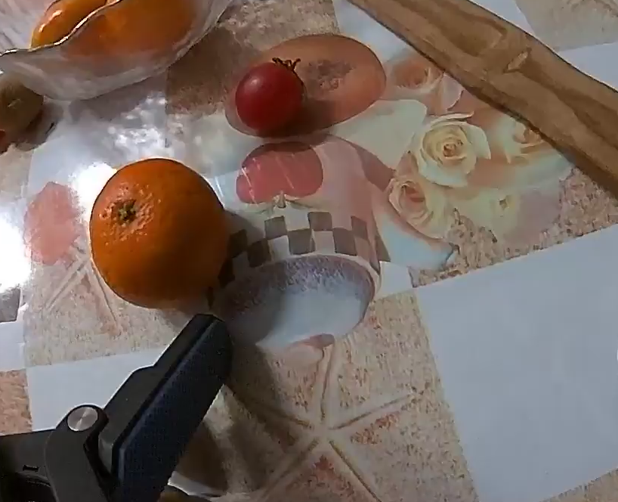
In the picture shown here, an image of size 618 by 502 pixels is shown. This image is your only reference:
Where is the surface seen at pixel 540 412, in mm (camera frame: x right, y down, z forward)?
(54, 42, 100)

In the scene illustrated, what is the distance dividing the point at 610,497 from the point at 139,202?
136mm

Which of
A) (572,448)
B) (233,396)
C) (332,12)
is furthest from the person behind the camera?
(332,12)

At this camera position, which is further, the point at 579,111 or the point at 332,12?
the point at 332,12

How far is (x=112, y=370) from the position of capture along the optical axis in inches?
5.08

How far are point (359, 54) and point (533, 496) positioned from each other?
0.463 feet

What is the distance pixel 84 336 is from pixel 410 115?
0.123m

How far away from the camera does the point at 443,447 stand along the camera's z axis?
103 mm

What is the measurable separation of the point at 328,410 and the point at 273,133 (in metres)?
0.082

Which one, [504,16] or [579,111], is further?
[504,16]

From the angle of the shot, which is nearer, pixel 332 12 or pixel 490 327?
pixel 490 327

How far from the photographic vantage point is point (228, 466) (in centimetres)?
11.4

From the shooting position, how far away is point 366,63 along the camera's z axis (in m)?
0.143

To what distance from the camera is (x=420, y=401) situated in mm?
108

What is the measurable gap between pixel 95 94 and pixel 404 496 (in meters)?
0.160

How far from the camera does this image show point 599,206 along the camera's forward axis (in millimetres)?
111

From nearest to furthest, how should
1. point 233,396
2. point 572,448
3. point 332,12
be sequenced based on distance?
point 572,448 < point 233,396 < point 332,12

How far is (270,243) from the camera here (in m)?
0.130

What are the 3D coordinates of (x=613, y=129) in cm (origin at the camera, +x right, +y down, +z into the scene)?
(8.2, -3.2, 10.5)

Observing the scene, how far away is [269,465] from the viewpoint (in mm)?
112

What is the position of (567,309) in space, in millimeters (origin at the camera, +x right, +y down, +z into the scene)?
(65, 17, 106)

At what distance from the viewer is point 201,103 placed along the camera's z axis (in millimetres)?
152

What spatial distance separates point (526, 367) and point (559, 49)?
105 millimetres
